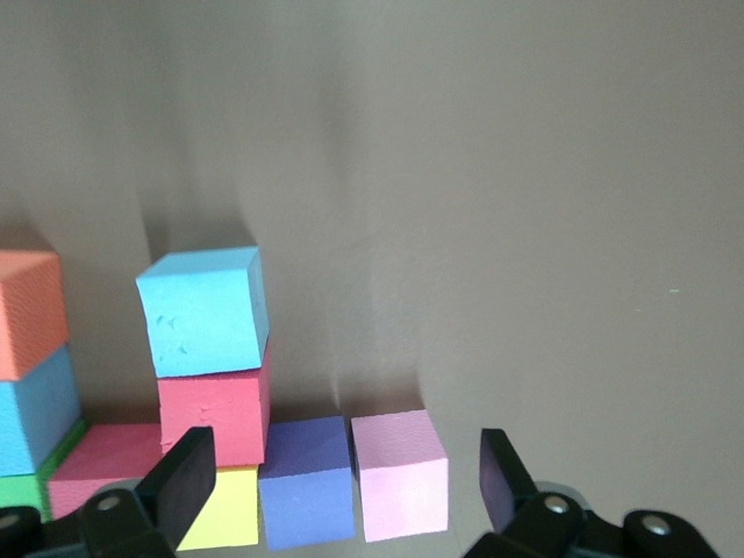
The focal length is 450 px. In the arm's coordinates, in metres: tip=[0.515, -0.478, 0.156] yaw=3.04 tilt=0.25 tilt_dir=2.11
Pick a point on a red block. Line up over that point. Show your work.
Red block: at (228, 401)
Spot straight below the gripper: (325, 307)
Error right in the image ≈ -0.062 m
Error up in the image ≈ -0.034 m
Image right, in the arm's axes = (cos(yaw), sin(yaw)) = (cos(3.04), sin(3.04)) = (-0.995, 0.101)
Image up, in the arm's axes = (-sin(yaw), cos(yaw)) = (-0.101, -0.995)
Move = error right * image right + error up * image up = -0.062 * (-0.995, 0.101) + (-0.034) * (-0.101, -0.995) = (0.065, 0.028) m
Target = tip + move = (0.515, -0.478) + (0.065, 0.028) = (0.580, -0.450) m
Length of the move = sqrt(0.065^2 + 0.028^2) = 0.071 m
Lined up already (within 0.02 m)? 0.071 >= 0.02, so no
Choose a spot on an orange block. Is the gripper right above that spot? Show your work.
Orange block: at (31, 302)
Spot straight below the gripper: (325, 307)
Error right in the image ≈ -0.170 m
Error up in the image ≈ 0.026 m
Image right, in the arm's axes = (cos(yaw), sin(yaw)) = (cos(3.04), sin(3.04)) = (-0.995, 0.101)
Image up, in the arm's axes = (-sin(yaw), cos(yaw)) = (-0.101, -0.995)
Move = error right * image right + error up * image up = -0.170 * (-0.995, 0.101) + 0.026 * (-0.101, -0.995) = (0.167, -0.043) m
Target = tip + move = (0.515, -0.478) + (0.167, -0.043) = (0.682, -0.521) m
Length of the move = sqrt(0.167^2 + (-0.043)^2) = 0.172 m
Lined up (within 0.02 m)? 0.172 >= 0.02, so no
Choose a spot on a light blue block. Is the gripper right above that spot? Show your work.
Light blue block: at (202, 297)
Spot straight below the gripper: (325, 307)
Error right in the image ≈ -0.069 m
Error up in the image ≈ 0.031 m
Image right, in the arm's axes = (cos(yaw), sin(yaw)) = (cos(3.04), sin(3.04)) = (-0.995, 0.101)
Image up, in the arm's axes = (-sin(yaw), cos(yaw)) = (-0.101, -0.995)
Move = error right * image right + error up * image up = -0.069 * (-0.995, 0.101) + 0.031 * (-0.101, -0.995) = (0.066, -0.038) m
Target = tip + move = (0.515, -0.478) + (0.066, -0.038) = (0.581, -0.516) m
Length of the move = sqrt(0.066^2 + (-0.038)^2) = 0.076 m
Lined up (within 0.02 m)? 0.076 >= 0.02, so no
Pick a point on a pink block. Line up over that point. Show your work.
Pink block: at (401, 458)
Spot straight below the gripper: (325, 307)
Error right in the image ≈ 0.044 m
Error up in the image ≈ -0.095 m
Image right, in the arm's axes = (cos(yaw), sin(yaw)) = (cos(3.04), sin(3.04)) = (-0.995, 0.101)
Image up, in the arm's axes = (-sin(yaw), cos(yaw)) = (-0.101, -0.995)
Move = error right * image right + error up * image up = 0.044 * (-0.995, 0.101) + (-0.095) * (-0.101, -0.995) = (-0.034, 0.099) m
Target = tip + move = (0.515, -0.478) + (-0.034, 0.099) = (0.481, -0.379) m
Length of the move = sqrt((-0.034)^2 + 0.099^2) = 0.105 m
Lined up already (within 0.02 m)? 0.105 >= 0.02, so no
